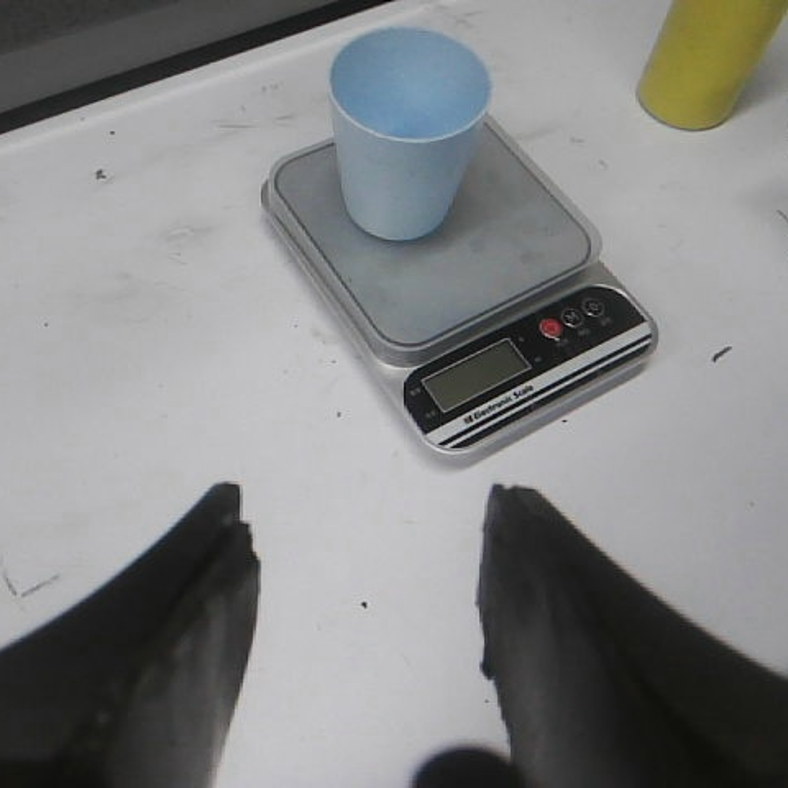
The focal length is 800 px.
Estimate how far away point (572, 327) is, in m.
0.42
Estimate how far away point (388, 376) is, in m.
0.40
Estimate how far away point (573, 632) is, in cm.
8.7
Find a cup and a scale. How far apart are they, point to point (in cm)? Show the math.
Cup: pixel (407, 86), depth ≈ 40.4 cm
Scale: pixel (493, 320), depth ≈ 41.3 cm
Gap in the image plane ≈ 12.5 cm
Depth gap = 41.3 − 40.4 = 0.9 cm
Distance = √(gap in the image plane² + depth gap²) = √(12.5² + 0.9²) = 12.5 cm
